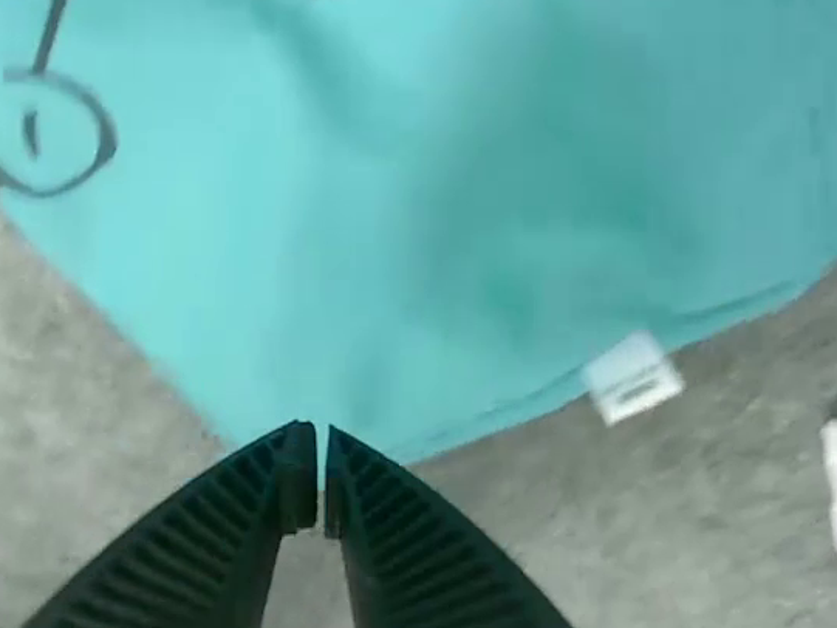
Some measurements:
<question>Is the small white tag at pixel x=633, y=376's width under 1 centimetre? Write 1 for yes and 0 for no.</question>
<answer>0</answer>
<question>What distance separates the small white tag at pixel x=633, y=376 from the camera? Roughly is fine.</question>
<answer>18 centimetres</answer>
